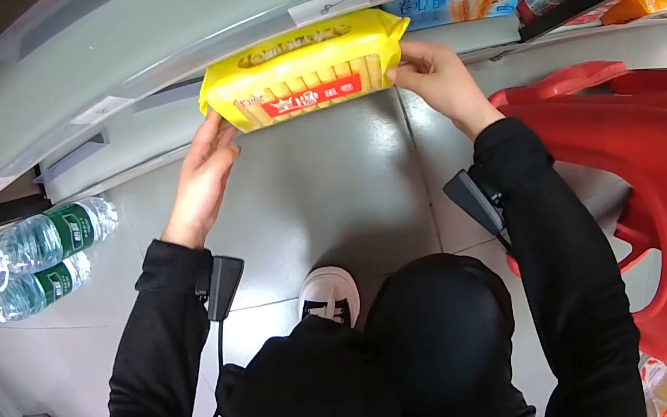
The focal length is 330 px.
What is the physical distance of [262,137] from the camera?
543 mm

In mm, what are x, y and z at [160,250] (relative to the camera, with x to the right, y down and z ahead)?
(-165, 43, 286)

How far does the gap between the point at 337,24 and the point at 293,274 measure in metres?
0.451

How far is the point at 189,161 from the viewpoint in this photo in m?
0.306

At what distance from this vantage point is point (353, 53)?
0.946 ft

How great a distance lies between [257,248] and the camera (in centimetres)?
59.6

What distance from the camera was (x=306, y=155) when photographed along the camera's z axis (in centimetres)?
56.2

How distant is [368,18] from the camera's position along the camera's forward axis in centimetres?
29.1

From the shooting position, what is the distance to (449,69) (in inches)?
11.04

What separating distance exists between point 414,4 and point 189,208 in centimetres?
34.3

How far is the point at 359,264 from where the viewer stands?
0.612 metres

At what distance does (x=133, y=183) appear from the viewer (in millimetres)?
604

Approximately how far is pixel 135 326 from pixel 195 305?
0.067m

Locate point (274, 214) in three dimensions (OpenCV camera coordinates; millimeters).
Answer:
(-104, 10, 584)

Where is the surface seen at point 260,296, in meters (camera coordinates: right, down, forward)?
(-0.140, 0.174, 0.623)

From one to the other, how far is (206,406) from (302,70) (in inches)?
13.79
